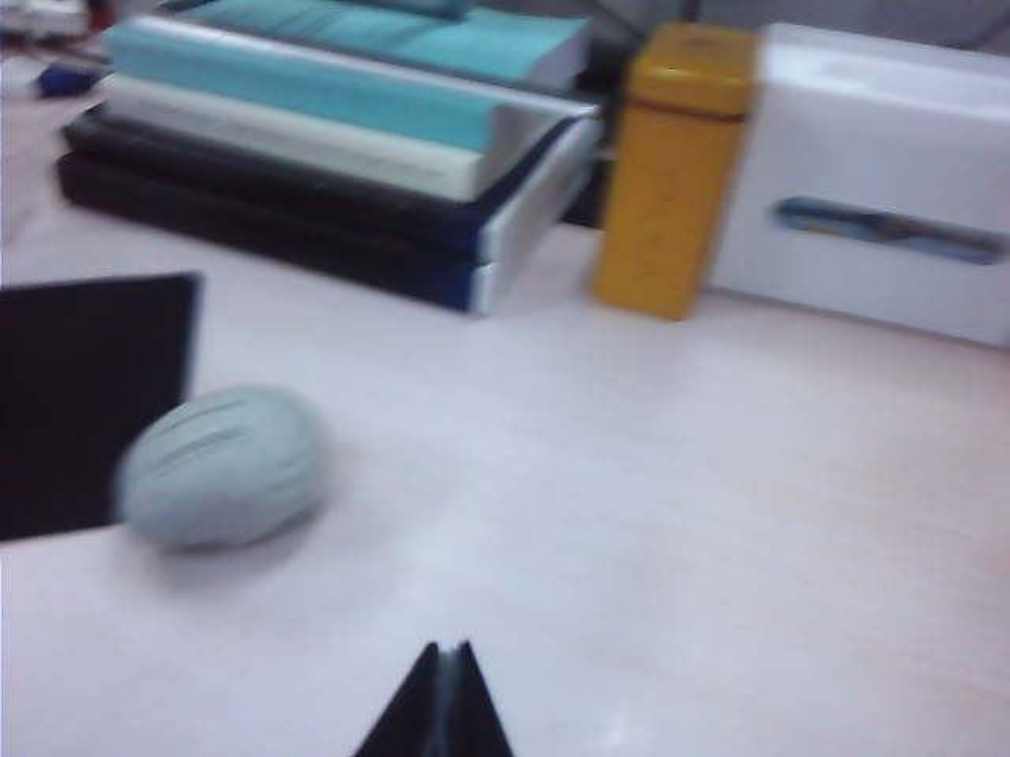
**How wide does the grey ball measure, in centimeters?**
Maybe 7.2 cm.

